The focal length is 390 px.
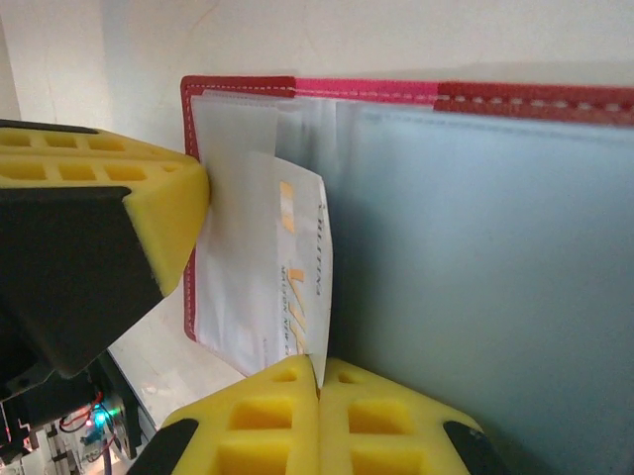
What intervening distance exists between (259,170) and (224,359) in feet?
0.261

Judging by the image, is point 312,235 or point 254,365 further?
point 254,365

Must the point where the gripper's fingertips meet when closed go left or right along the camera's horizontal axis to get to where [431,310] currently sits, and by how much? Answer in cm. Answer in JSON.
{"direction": "right", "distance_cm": 2.3}

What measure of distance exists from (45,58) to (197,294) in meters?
0.287

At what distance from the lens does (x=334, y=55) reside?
8.9 cm

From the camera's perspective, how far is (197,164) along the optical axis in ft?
0.416

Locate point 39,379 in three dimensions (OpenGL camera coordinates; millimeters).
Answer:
(-78, -40, -109)

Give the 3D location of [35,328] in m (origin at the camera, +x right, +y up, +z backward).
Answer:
(-0.069, -0.022, -0.095)

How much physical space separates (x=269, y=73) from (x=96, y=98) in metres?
0.173

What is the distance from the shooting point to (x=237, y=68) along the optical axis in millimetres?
118

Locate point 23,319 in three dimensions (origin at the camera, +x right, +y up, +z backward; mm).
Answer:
(-70, -20, -93)

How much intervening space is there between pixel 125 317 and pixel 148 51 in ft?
0.377

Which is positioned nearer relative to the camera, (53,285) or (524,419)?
(524,419)

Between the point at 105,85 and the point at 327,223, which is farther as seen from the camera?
the point at 105,85

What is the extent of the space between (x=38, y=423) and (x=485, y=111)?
0.417 meters

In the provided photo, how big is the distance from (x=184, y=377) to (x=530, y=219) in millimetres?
200

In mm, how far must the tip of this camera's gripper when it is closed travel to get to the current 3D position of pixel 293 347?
12

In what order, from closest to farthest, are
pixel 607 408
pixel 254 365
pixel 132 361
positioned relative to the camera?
pixel 607 408
pixel 254 365
pixel 132 361

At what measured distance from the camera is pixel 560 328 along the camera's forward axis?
2.47 inches

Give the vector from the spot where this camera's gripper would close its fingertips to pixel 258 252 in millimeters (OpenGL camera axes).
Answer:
(-18, 29, -23)

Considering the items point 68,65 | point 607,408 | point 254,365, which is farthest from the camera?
point 68,65

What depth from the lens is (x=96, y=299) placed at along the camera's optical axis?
0.334 feet

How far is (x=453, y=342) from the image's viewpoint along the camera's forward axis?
0.078 meters

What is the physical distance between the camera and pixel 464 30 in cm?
6.6

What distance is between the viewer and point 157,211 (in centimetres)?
10.2

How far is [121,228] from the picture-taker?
9.7 centimetres

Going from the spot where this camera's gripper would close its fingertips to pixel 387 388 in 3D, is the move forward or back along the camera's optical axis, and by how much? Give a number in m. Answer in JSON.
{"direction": "back", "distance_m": 0.019}
